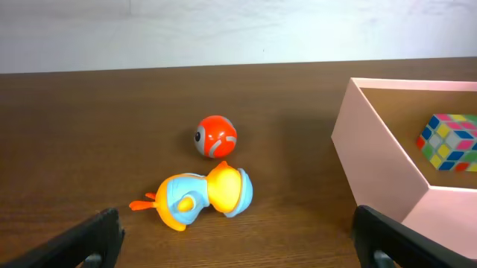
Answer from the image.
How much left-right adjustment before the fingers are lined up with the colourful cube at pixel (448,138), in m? right: 0.266 m
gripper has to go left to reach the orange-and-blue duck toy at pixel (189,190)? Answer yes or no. yes
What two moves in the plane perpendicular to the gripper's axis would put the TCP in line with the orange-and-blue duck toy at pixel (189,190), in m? left: 0.049 m and down: 0.082 m
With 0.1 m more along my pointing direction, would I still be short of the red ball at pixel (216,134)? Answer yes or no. yes
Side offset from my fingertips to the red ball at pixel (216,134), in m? left: 0.030 m
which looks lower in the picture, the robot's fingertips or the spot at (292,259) the spot at (292,259)
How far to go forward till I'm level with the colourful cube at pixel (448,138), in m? 0.203 m
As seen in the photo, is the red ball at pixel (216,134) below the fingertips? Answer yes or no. no
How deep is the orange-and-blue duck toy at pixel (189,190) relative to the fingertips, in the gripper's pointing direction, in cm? 11.8 cm
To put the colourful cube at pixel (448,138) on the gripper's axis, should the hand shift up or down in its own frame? down
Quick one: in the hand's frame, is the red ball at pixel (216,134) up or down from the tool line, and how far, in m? down: 0.064 m
